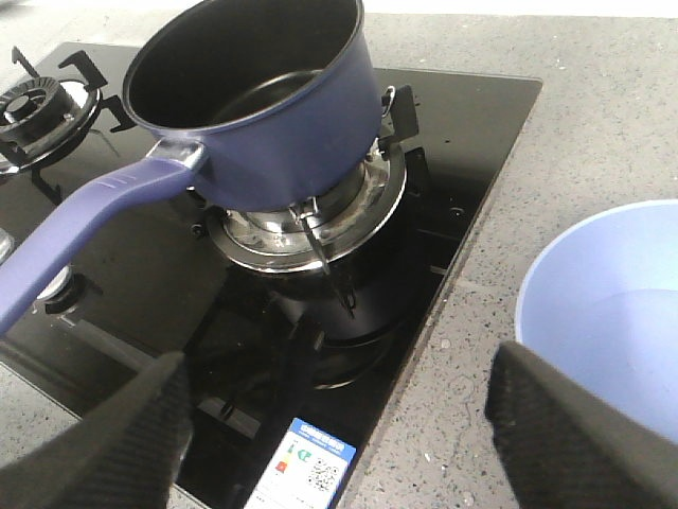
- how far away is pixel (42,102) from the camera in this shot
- 64.3 centimetres
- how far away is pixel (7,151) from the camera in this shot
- 60.4 centimetres
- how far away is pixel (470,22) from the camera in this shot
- 54.7 centimetres
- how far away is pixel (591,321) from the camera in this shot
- 30.1 centimetres
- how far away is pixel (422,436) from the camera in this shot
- 30.5 centimetres
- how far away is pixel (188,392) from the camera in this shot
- 10.9 centimetres
